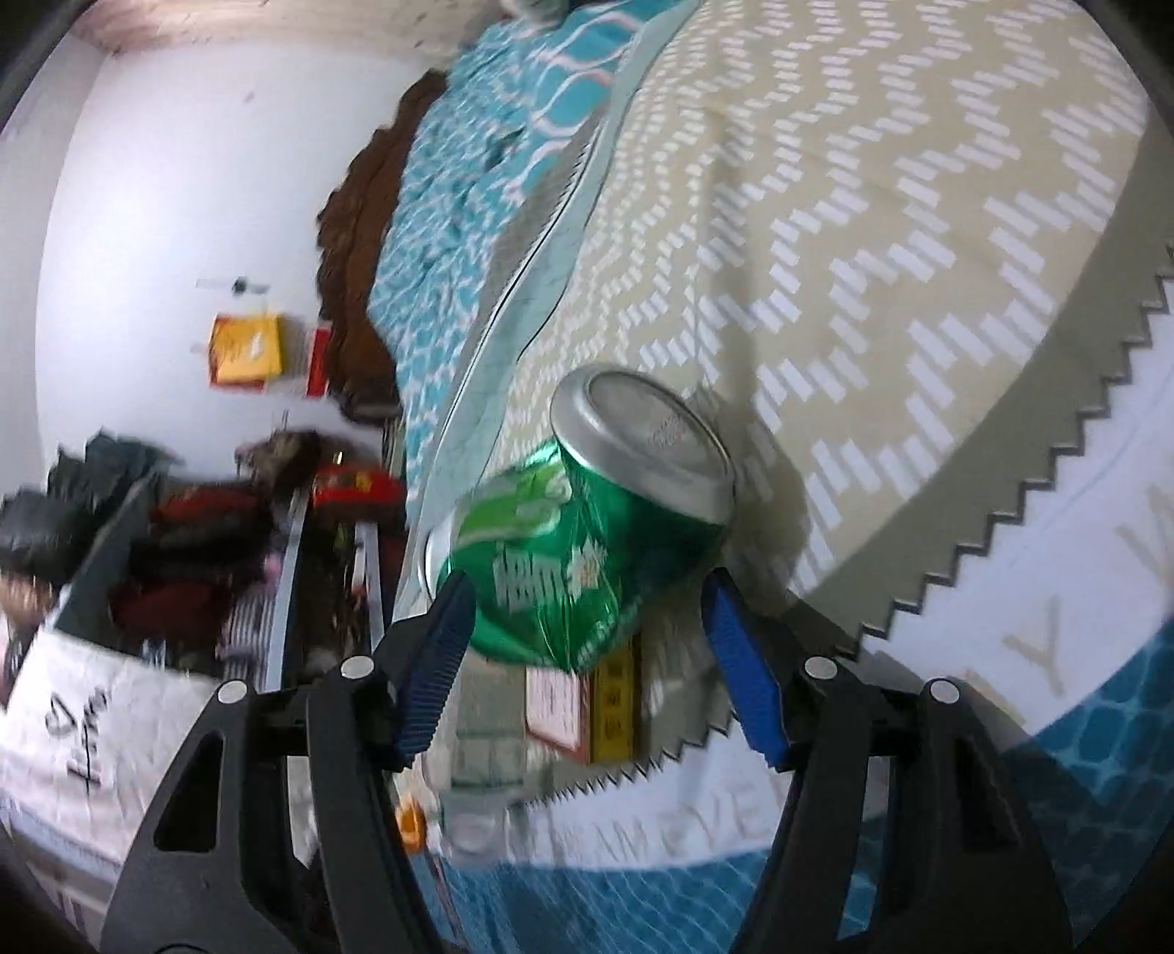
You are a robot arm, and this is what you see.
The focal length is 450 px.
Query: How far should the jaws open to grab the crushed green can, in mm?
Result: Approximately 55mm.
